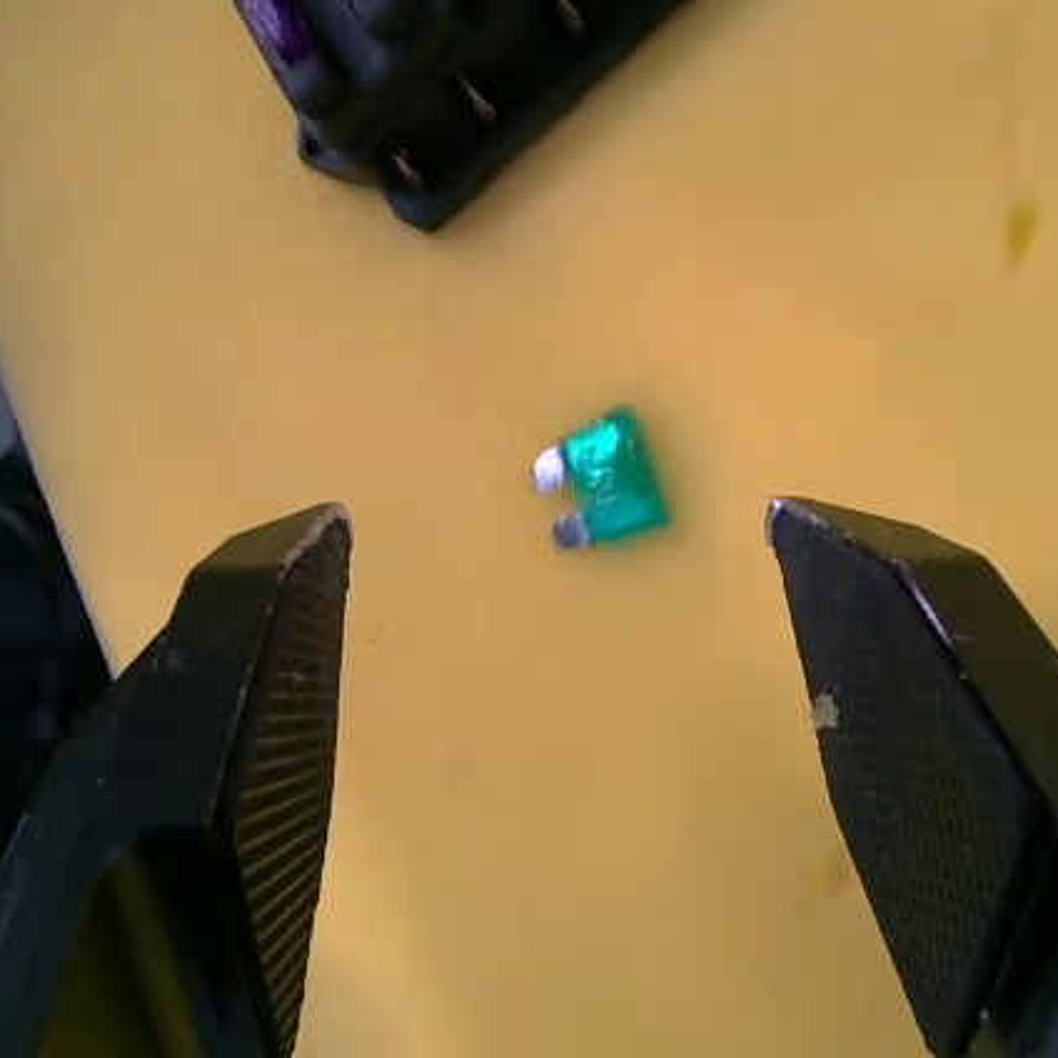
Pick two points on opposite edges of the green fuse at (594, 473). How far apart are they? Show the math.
True size ≈ 1.6 cm
Edges: (580, 431), (617, 540)
Size in pixels = √((617 - 580)² + (540 - 431)²) = 115 px
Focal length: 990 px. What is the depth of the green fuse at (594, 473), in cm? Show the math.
Distance = focal length × true size / size in pixels = 990 × 1.6 / 115 = 13.8 cm
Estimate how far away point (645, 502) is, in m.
0.14
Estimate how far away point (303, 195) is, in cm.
17.8
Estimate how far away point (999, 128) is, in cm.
12.3
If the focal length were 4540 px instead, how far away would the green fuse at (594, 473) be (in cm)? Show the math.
Distance = focal length × true size / size in pixels = 4540 × 1.6 / 115 = 63.2 cm
